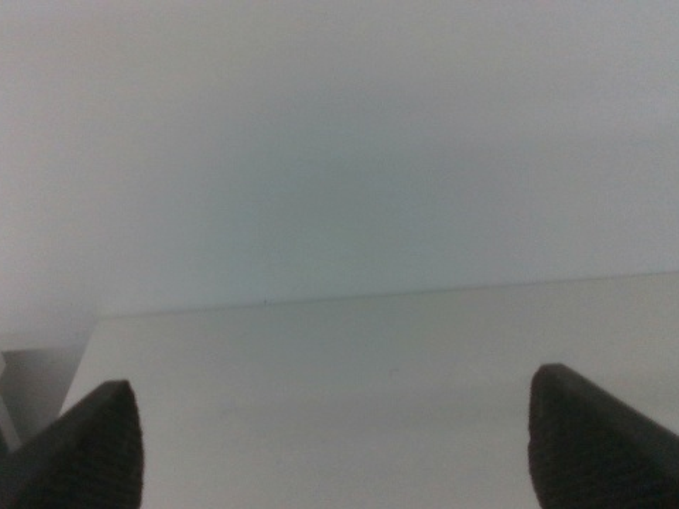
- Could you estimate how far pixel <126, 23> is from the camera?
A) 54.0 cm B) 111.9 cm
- A
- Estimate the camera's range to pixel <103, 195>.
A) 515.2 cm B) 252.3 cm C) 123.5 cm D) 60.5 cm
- D
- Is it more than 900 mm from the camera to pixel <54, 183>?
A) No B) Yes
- A
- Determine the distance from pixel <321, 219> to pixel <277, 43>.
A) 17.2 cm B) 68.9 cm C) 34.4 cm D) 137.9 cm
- A
